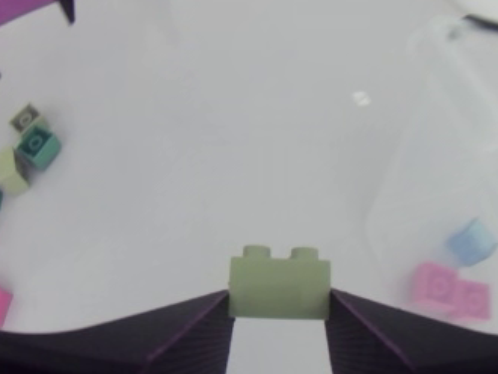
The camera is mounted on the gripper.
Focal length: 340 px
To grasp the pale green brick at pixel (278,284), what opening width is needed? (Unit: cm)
About 1.8 centimetres

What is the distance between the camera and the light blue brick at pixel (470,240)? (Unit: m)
About 0.146 metres

